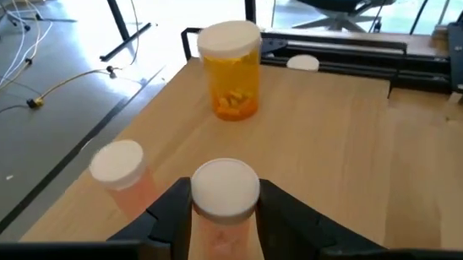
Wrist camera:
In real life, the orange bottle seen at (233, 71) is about 7.5cm long.
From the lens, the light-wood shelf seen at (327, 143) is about 19.5cm away.
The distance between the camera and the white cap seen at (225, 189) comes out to 10.2cm.
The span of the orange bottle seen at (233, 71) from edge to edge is 3.9cm.
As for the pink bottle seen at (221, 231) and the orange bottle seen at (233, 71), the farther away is the orange bottle.
